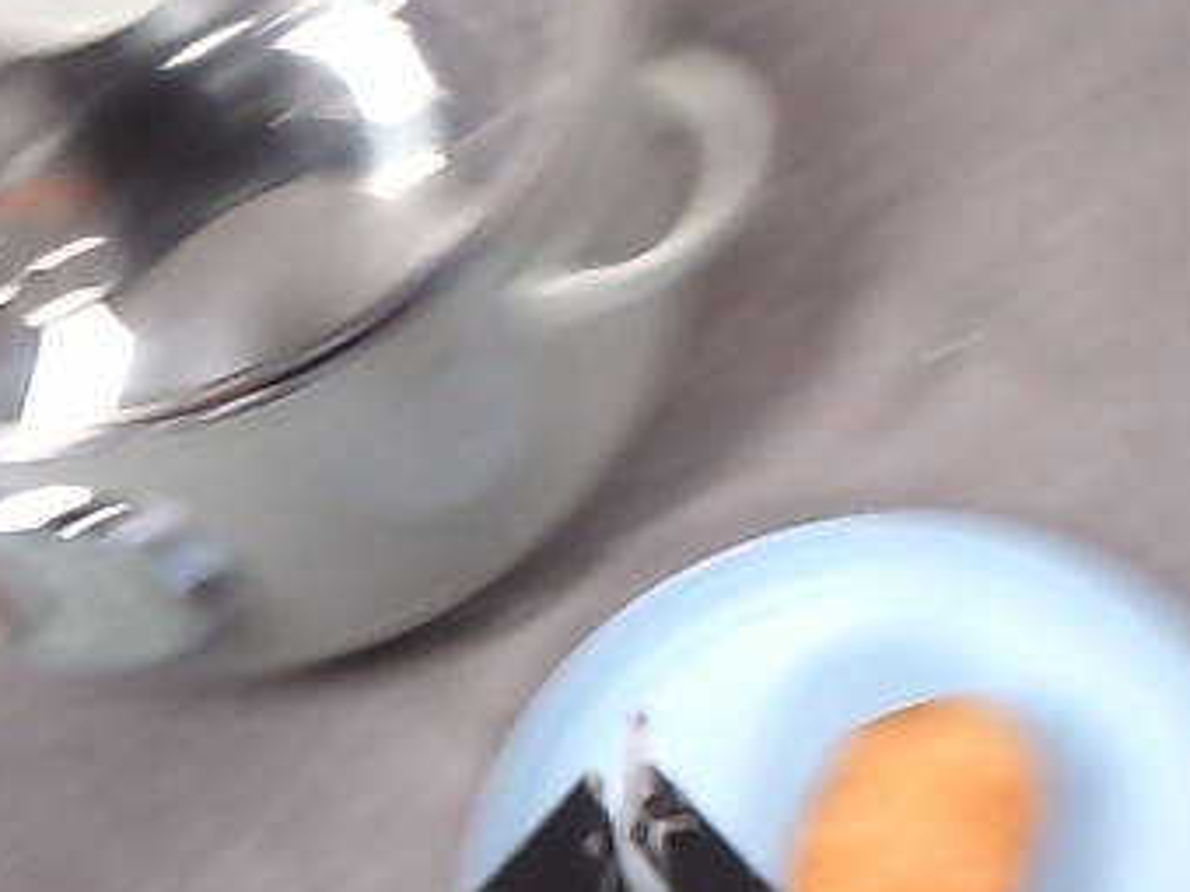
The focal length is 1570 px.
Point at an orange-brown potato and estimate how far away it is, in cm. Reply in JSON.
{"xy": [929, 802], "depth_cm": 34.9}
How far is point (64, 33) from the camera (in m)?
0.37
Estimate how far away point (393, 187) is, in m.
0.51
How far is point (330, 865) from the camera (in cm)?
42.4
